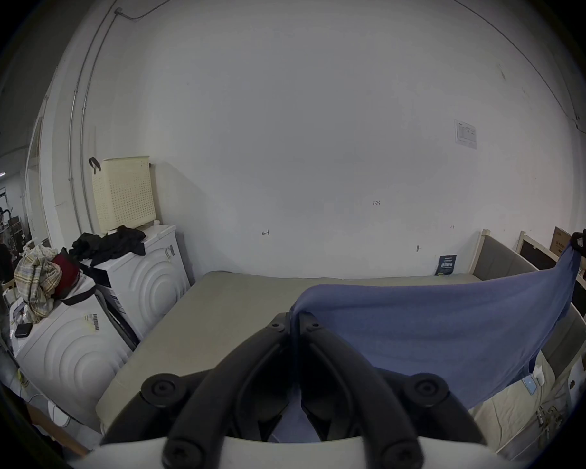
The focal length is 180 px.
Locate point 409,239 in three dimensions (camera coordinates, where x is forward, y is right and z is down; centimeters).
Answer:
(99.7, 73.1, 3.3)

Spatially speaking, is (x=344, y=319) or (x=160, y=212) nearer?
(x=344, y=319)

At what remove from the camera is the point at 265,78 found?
0.769m

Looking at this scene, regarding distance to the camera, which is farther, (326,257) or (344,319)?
(326,257)

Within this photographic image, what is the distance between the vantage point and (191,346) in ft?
1.932

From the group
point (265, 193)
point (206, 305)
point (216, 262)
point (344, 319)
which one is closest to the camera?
point (344, 319)

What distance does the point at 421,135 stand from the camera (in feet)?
2.541

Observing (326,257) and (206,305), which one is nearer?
(206,305)

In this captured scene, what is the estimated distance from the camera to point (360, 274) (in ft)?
3.651

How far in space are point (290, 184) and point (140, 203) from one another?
97.3 cm

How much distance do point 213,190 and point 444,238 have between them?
5.069 ft

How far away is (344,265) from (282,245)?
1.328 ft

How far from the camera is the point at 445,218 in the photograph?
91.6 centimetres

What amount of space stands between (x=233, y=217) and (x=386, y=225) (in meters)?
0.920

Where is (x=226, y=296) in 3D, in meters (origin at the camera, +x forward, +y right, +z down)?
(0.915, -0.363, 0.337)

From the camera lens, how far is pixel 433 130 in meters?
0.749

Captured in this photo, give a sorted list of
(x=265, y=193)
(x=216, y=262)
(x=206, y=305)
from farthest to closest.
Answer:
(x=216, y=262) > (x=265, y=193) > (x=206, y=305)

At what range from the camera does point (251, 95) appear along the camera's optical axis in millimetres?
814

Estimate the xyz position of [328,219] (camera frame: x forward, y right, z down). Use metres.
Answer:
(1.015, 0.200, -0.084)

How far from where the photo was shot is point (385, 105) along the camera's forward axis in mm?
752

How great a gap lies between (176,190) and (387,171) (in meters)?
1.317

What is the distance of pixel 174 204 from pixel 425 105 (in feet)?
5.671

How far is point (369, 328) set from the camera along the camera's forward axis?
5.21 inches
